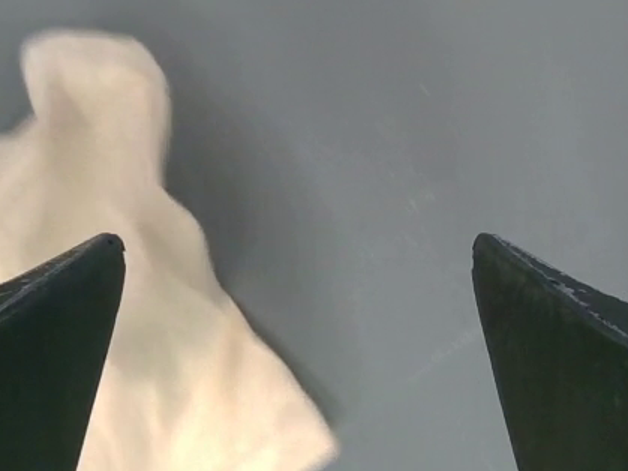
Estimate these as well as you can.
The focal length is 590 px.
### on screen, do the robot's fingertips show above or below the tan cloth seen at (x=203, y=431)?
Above.

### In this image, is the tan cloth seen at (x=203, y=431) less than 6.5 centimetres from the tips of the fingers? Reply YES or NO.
NO.

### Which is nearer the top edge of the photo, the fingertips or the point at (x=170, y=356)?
The fingertips.

